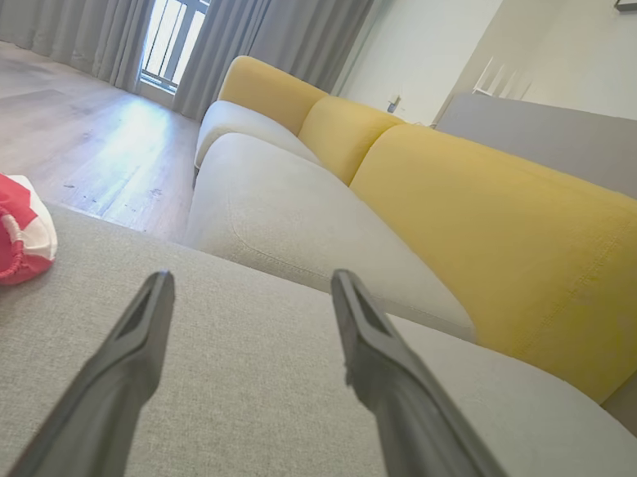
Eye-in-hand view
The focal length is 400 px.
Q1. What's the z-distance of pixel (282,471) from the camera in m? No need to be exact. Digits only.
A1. 0.2

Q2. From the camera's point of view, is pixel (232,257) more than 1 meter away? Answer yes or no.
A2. no

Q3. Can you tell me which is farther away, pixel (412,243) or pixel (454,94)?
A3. pixel (454,94)

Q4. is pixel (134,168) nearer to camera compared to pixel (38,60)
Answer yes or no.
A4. yes

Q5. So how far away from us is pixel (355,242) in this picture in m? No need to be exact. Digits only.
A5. 0.9

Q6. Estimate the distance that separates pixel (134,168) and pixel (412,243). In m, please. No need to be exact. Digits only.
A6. 1.2

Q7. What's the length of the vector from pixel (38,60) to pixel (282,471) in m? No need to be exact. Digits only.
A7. 3.6

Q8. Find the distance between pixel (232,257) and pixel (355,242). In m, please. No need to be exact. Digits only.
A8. 0.3

